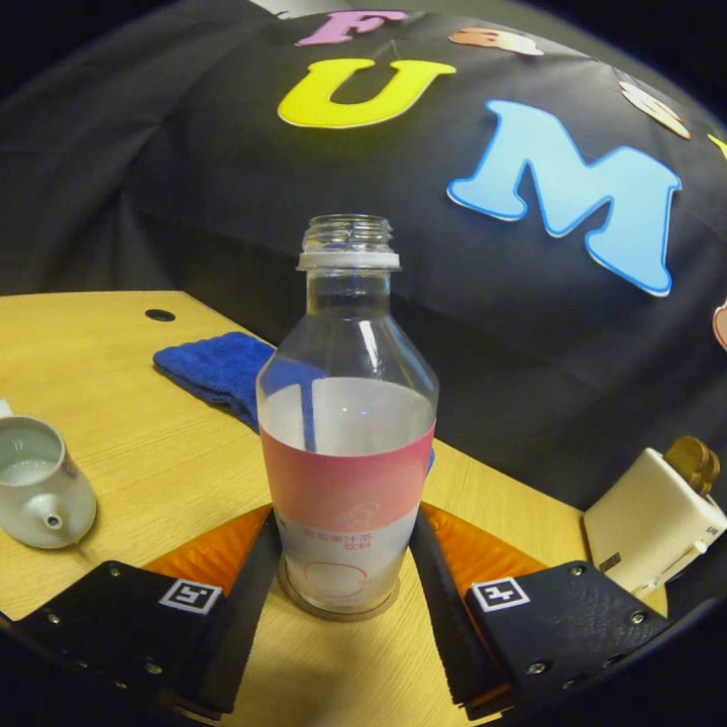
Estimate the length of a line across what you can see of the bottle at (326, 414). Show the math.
Real size ≈ 5.5 cm
Endpoints: (258, 414), (435, 414)
Size in the image = 435 − 258 = 177 px
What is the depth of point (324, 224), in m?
0.09
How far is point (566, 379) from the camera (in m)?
0.36
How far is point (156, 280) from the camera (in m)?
0.66
